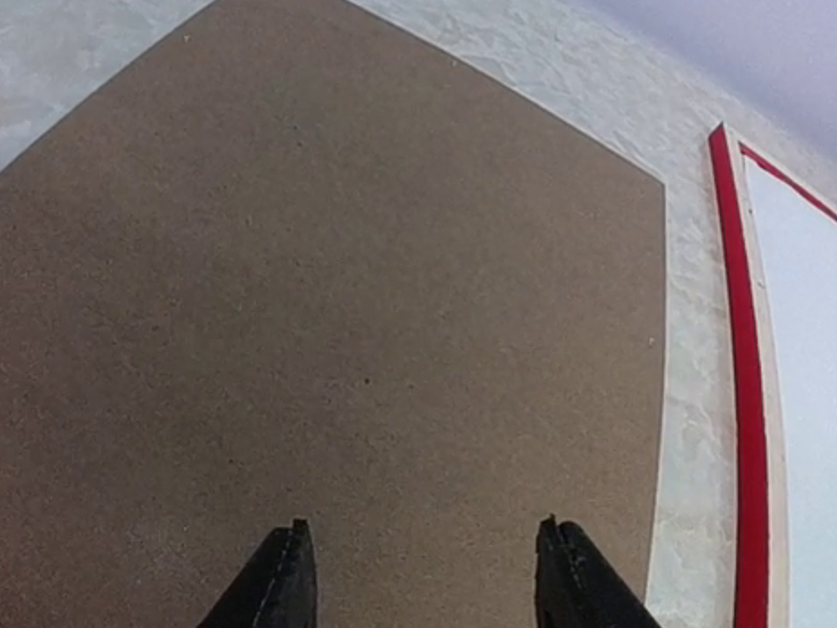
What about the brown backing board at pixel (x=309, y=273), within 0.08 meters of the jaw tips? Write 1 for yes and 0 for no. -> 0
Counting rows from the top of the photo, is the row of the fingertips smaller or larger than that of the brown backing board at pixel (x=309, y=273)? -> larger
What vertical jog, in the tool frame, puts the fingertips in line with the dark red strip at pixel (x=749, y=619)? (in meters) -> down: 0.16
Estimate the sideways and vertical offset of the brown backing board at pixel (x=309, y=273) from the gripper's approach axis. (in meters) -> left: 0.04, then down: 0.04
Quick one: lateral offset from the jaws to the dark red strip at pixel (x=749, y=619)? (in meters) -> right: 0.14
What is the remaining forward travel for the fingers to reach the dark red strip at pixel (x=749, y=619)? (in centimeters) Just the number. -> 6
